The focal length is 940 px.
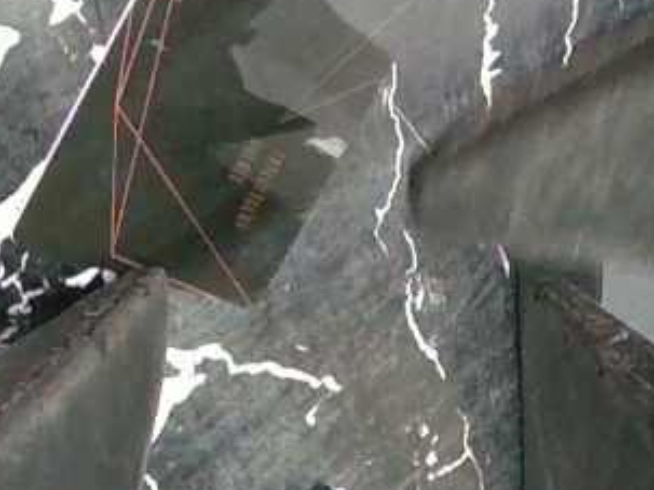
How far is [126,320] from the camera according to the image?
0.418 feet

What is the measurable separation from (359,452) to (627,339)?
0.387 ft

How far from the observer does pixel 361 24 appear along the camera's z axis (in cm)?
15.7

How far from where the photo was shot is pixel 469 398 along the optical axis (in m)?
0.245

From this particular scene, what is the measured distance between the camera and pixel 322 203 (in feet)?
0.563

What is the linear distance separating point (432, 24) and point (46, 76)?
0.075m

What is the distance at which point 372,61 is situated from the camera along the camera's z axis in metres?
0.163

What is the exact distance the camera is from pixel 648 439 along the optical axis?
88 mm

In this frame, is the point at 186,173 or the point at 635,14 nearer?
the point at 186,173

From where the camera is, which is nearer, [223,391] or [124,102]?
[124,102]

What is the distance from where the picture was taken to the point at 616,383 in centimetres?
9.9

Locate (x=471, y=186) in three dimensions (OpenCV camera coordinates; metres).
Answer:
(0.016, -0.007, 0.104)

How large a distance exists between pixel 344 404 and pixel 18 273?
3.62 inches

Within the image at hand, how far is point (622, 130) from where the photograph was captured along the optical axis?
0.313ft

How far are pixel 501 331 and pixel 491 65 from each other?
80mm

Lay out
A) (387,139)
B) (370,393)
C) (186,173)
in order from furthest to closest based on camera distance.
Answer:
(370,393)
(387,139)
(186,173)

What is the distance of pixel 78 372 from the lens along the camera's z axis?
0.107m

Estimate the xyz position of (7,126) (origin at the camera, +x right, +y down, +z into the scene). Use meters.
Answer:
(-0.042, -0.016, 0.123)

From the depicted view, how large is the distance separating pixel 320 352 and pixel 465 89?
61 millimetres

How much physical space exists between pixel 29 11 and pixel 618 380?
0.083 m

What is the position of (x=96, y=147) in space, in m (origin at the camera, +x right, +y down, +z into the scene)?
(-0.033, -0.014, 0.134)

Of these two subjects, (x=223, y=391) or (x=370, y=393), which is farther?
(x=370, y=393)

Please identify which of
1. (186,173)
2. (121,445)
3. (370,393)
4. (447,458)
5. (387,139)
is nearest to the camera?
(121,445)
